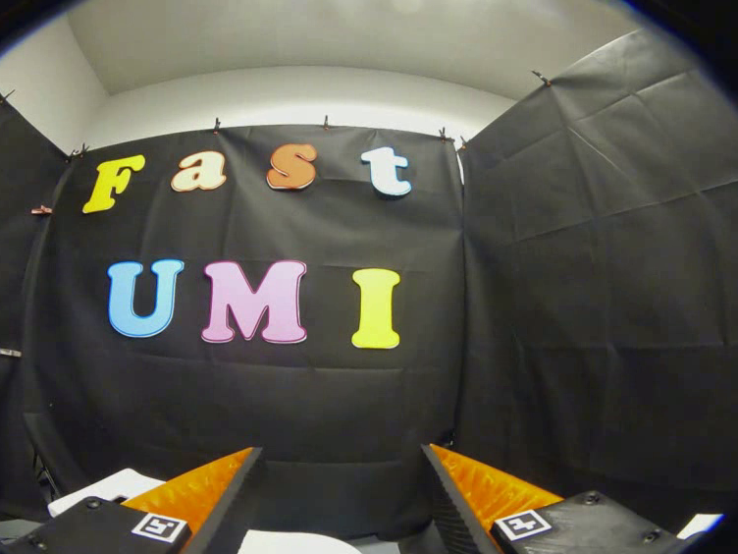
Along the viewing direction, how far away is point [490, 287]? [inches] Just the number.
43.0
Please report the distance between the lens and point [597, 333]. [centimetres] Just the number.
67.2
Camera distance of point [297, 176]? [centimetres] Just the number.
123.5
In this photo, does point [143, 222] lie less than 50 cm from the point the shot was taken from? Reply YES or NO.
NO.
